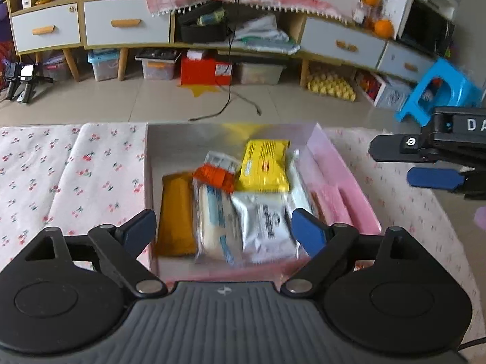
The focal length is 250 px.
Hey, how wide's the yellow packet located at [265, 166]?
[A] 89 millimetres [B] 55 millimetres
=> [B] 55 millimetres
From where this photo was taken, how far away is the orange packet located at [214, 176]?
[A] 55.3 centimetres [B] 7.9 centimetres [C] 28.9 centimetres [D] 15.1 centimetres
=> [C] 28.9 centimetres
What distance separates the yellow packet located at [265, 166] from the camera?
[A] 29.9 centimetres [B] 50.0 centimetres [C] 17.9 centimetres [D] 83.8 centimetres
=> [A] 29.9 centimetres
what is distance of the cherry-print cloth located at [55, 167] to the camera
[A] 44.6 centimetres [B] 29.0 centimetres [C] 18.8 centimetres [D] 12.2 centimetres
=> [B] 29.0 centimetres
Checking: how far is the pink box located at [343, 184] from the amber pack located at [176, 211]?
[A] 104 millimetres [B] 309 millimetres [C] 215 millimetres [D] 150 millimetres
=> [C] 215 millimetres
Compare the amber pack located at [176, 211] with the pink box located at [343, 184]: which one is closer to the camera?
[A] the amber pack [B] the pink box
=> [A] the amber pack
